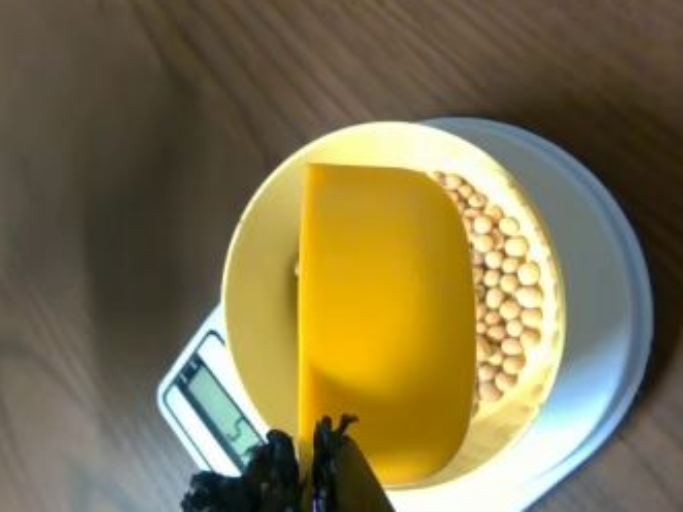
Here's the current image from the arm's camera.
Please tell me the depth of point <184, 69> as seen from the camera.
About 35.6 cm.
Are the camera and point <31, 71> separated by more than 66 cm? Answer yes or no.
No
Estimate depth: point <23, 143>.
About 41.1 cm.
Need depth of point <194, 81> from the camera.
That's 35.3 cm.
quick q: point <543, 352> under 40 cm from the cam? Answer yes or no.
Yes
